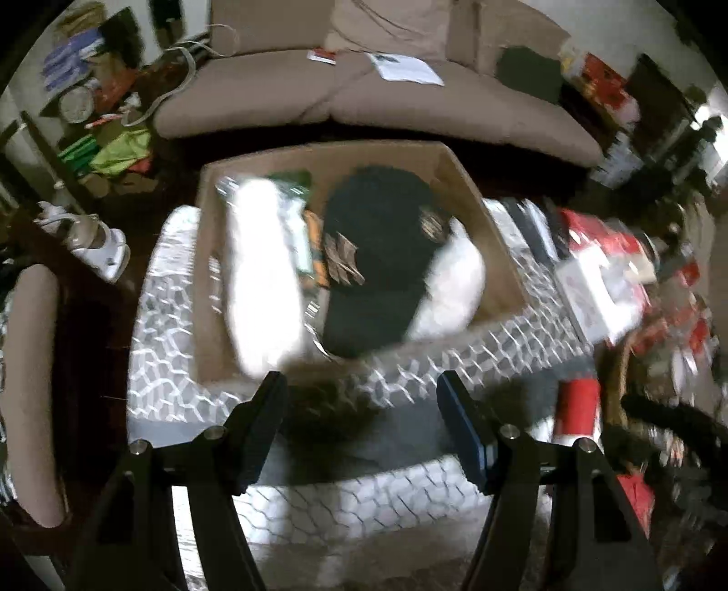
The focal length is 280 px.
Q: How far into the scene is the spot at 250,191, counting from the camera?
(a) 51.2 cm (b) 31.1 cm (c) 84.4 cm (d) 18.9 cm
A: b
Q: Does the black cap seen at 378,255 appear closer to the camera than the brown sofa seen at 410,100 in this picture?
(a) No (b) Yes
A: b
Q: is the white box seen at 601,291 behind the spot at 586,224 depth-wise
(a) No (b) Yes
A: a
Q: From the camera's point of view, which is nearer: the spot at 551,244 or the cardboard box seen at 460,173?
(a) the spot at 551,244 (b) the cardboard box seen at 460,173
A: b
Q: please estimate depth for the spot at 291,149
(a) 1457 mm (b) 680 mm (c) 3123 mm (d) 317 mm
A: d
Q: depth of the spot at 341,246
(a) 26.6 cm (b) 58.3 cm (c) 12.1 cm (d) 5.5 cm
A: a
